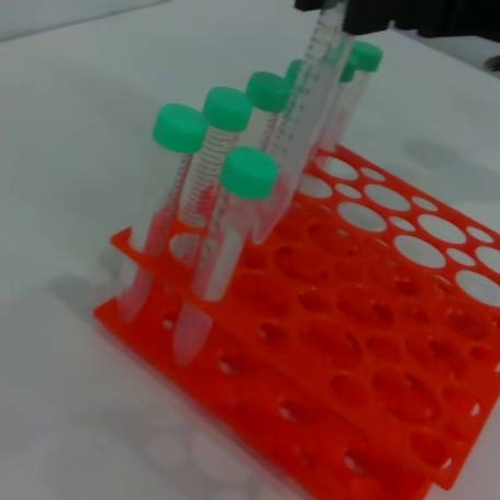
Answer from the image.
Q1. Grasp planning: width of the green cap at 250,173 (millimeters)? Roughly is fine. Answer in JSON.
A1. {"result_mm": 20}

Q2. what depth is the test tube at 181,125 at
(in millimeters) Roughly is fine. Answer in JSON.
A2. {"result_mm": 257}

